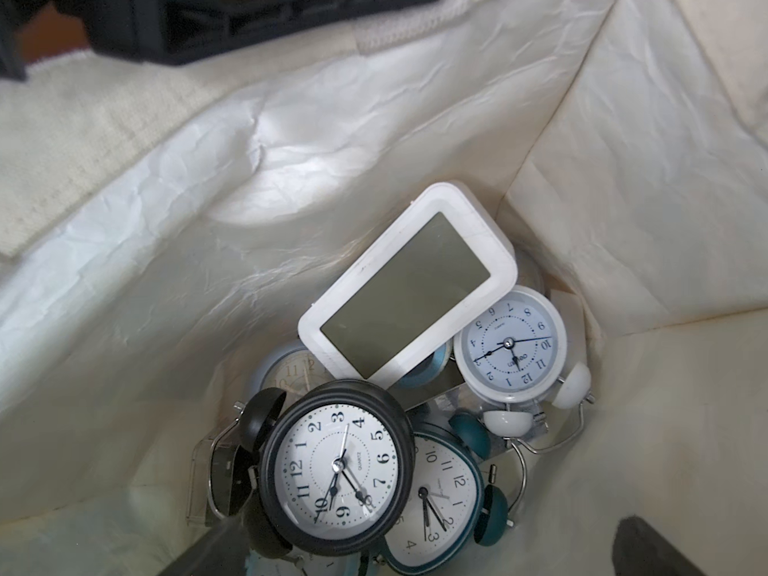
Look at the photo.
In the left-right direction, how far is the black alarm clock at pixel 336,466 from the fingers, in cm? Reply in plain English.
Taken left-right from the claw, the black alarm clock at pixel 336,466 is located 5.5cm to the left.
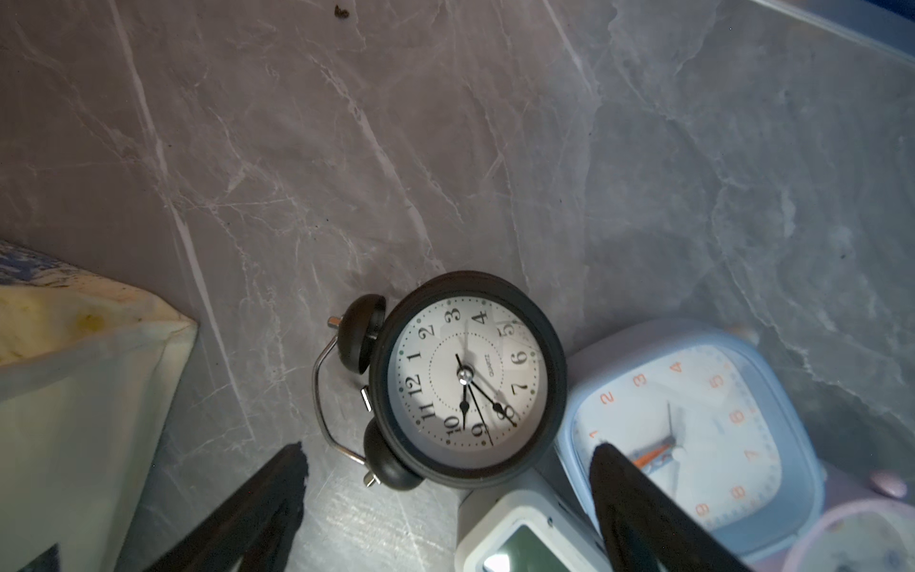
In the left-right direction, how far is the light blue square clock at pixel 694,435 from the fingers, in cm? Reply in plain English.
Taken left-right from the claw, the light blue square clock at pixel 694,435 is located 10.7cm to the right.
